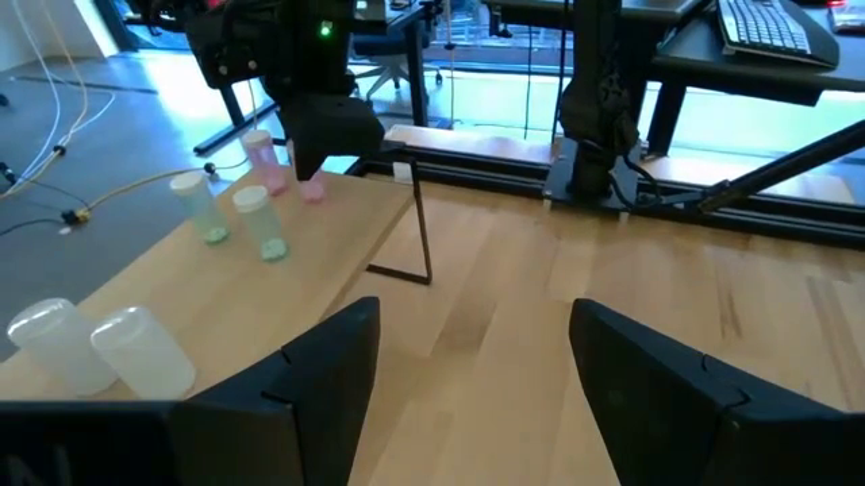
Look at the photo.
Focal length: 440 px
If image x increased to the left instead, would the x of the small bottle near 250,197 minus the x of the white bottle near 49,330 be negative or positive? negative
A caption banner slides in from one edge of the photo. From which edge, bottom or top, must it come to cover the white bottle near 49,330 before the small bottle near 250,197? bottom
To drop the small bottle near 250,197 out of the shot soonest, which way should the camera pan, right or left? right
